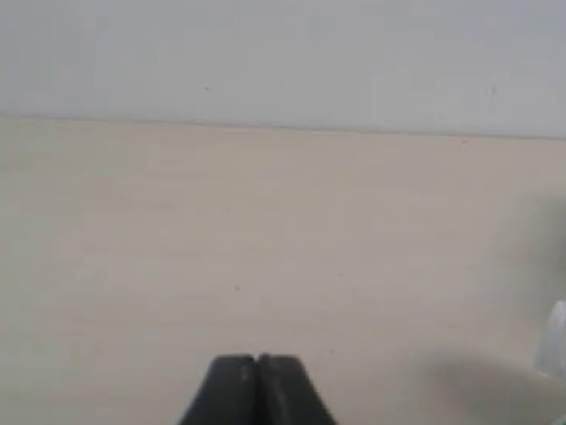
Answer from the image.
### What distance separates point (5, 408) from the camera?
Depth: 38.5 cm.

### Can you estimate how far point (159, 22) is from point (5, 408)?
Approximately 36.4 cm.

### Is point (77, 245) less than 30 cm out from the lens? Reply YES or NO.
NO

